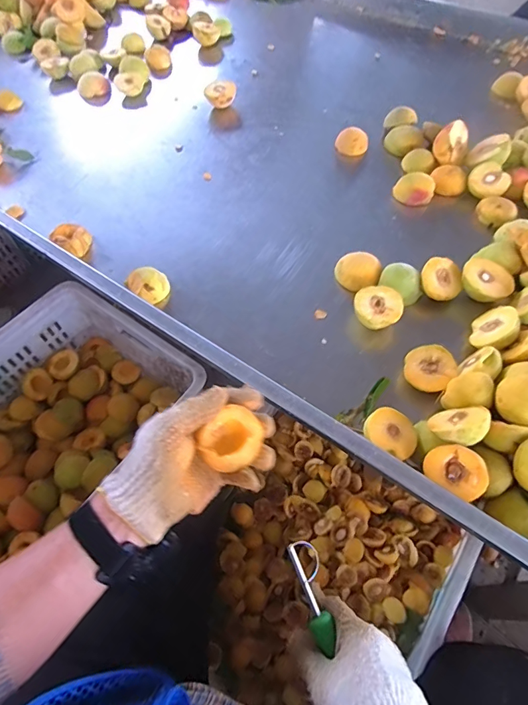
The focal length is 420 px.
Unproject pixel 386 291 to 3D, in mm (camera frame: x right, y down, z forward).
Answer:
(166, -83, 574)

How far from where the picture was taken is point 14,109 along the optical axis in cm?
87.6

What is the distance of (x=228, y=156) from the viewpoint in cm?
79.3

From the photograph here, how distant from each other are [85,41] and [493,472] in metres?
1.229

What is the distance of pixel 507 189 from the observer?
68.9 centimetres

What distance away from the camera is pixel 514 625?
2.315ft

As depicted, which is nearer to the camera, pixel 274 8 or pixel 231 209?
pixel 231 209

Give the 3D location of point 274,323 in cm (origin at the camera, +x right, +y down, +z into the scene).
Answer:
(1.5, -4.1, 59.8)

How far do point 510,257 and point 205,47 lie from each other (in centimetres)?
84.6

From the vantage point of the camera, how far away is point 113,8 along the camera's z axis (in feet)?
3.566

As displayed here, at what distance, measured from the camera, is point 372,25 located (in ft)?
3.419

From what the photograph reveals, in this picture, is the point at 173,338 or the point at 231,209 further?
the point at 231,209

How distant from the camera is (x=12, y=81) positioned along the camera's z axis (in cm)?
94.2

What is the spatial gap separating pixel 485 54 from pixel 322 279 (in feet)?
2.529

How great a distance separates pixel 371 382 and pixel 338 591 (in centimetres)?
27.3

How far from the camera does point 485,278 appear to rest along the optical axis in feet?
1.886

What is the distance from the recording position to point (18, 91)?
3.019 ft

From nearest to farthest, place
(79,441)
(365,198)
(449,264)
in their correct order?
(449,264) → (365,198) → (79,441)

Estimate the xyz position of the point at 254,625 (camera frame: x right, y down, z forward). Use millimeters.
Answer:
(-12, 353, 547)

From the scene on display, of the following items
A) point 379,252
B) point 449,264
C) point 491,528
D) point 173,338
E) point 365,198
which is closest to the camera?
point 491,528

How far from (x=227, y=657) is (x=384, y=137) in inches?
34.18

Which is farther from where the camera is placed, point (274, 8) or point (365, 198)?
point (274, 8)

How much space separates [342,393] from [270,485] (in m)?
0.196
